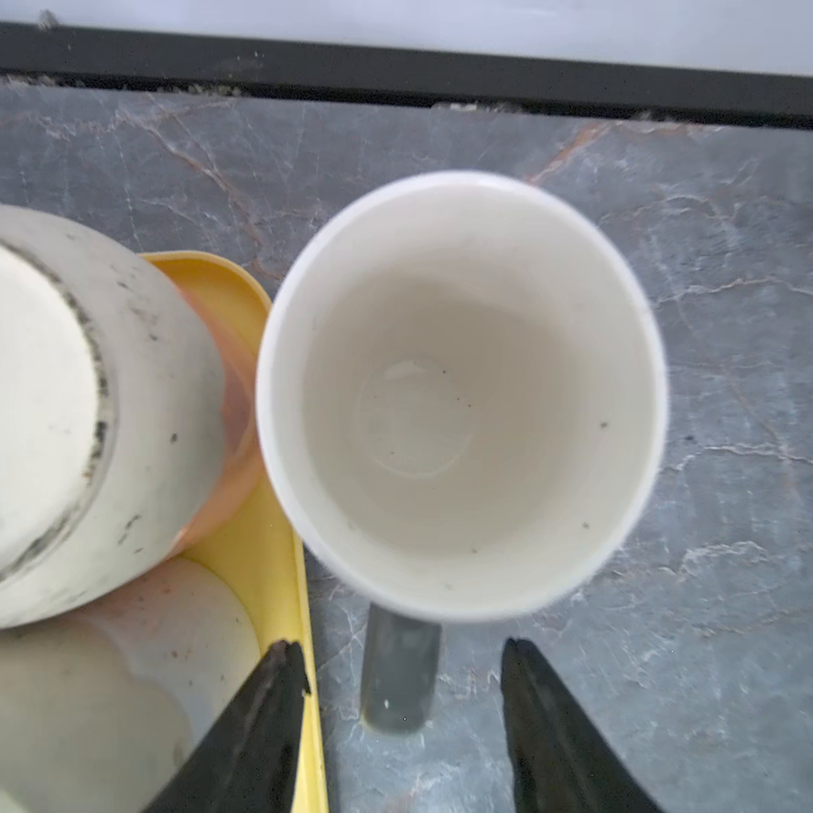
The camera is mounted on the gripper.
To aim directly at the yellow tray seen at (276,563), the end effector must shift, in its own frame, down.
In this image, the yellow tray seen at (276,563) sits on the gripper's left.
